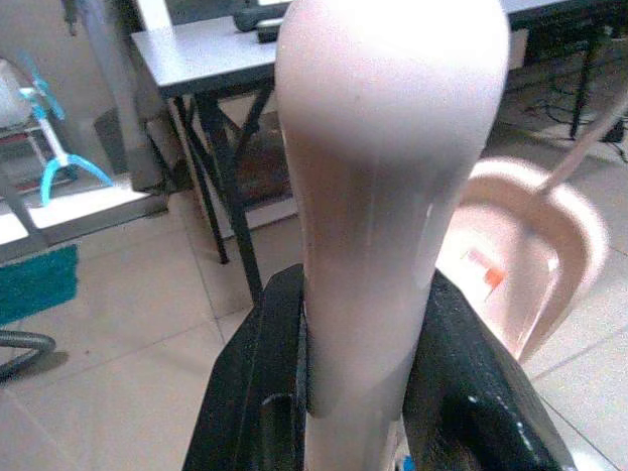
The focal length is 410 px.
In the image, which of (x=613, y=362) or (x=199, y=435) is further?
(x=613, y=362)

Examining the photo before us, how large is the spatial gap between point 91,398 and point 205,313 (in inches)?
12.04

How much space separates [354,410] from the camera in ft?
0.246

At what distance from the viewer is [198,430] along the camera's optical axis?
0.061m

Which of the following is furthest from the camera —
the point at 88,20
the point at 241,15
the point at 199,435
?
the point at 88,20

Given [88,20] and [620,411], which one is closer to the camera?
[620,411]

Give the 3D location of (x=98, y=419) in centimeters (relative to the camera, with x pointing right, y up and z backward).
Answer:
(-44.7, -38.1, -86.2)

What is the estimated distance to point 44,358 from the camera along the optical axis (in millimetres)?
1009

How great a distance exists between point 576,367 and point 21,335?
1129 millimetres

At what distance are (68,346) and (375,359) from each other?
3.853 feet

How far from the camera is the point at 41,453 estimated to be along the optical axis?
0.824 m

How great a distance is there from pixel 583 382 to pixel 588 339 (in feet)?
0.367

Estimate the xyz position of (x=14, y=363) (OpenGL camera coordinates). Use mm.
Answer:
(-694, -297, -965)

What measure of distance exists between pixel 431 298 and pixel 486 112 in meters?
0.031

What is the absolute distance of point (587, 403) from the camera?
0.771m

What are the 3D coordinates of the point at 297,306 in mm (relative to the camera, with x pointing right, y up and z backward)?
(-3, -12, -69)

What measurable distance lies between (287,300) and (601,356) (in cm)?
100.0

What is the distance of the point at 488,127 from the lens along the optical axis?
0.063 m

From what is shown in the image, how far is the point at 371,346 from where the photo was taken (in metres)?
0.066

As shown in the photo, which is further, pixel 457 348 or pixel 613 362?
pixel 613 362

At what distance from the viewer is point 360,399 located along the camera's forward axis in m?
0.073

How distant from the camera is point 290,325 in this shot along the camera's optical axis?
0.217ft

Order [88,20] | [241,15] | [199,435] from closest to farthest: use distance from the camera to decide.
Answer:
[199,435] < [241,15] < [88,20]
